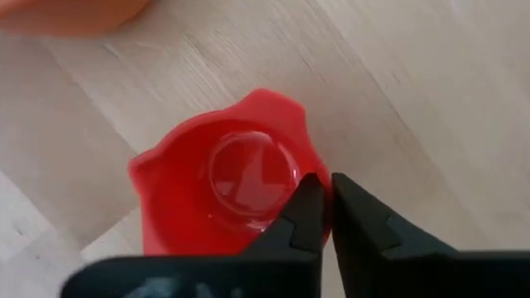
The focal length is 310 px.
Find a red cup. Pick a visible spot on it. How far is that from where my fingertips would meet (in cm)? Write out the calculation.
Where the fingertips would meet: pixel (329, 190), depth ~ 10.9 cm
Red cup: pixel (217, 178), depth ~ 12.1 cm
Forward = object depth - fingertip depth = 12.1 - 10.9 = 1.2 cm
Right of the fingertips ~ -4.2 cm
Down from the fingertips ~ -0.2 cm
Straight-line distance = sqrt(forward**2 + right**2 + down**2) = sqrt(1.2**2 + (-4.2)**2 + (-0.2)**2) = 4.4 cm
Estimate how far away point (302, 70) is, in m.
0.124
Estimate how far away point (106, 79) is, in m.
0.122
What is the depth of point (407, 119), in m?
0.127
